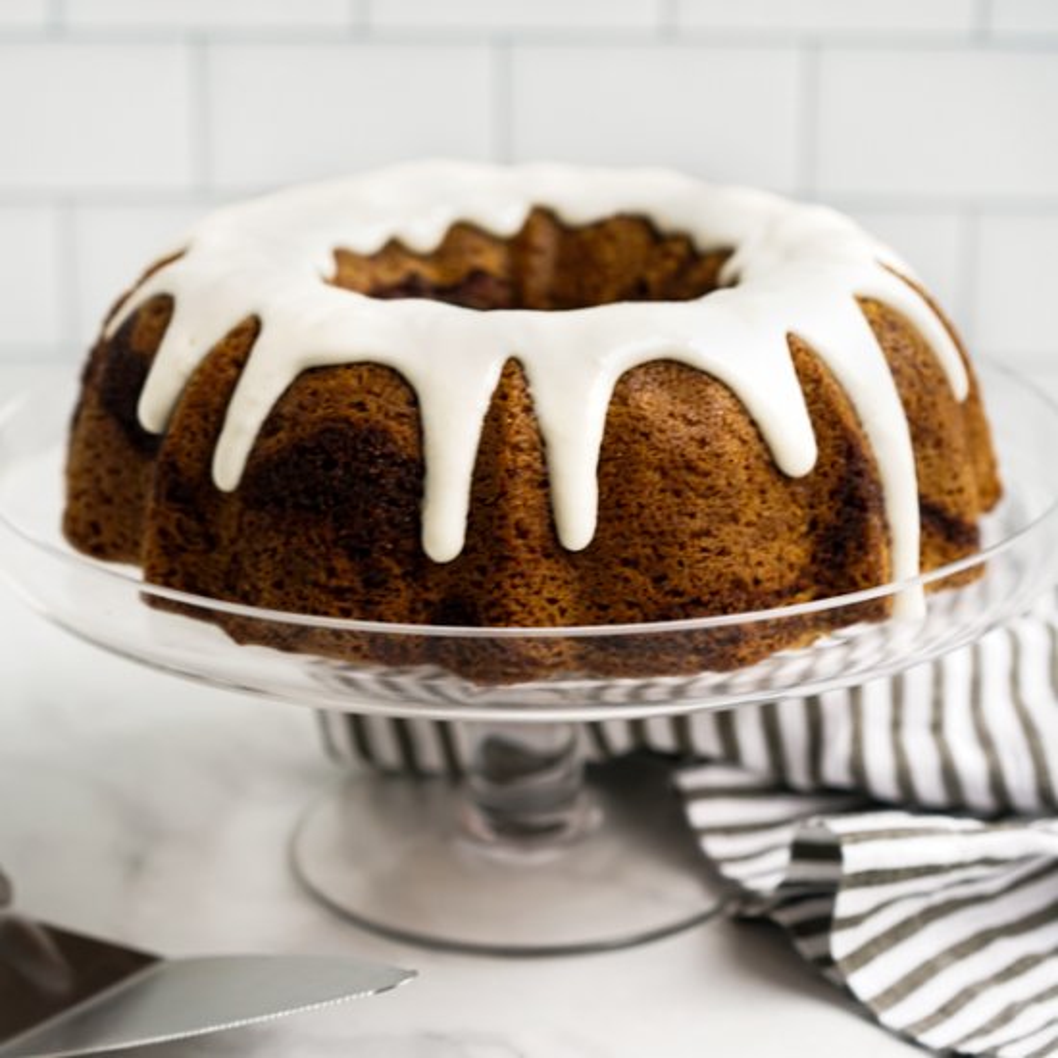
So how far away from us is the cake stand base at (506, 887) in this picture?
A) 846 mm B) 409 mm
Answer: A
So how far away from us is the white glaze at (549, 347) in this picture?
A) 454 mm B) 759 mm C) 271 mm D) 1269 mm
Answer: B
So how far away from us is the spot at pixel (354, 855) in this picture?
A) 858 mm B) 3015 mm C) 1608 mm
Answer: A
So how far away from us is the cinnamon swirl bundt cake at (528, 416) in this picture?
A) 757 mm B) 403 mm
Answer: A
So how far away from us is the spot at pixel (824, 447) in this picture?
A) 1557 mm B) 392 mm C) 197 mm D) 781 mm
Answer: D
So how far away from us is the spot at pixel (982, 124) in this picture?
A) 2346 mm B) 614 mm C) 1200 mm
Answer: C
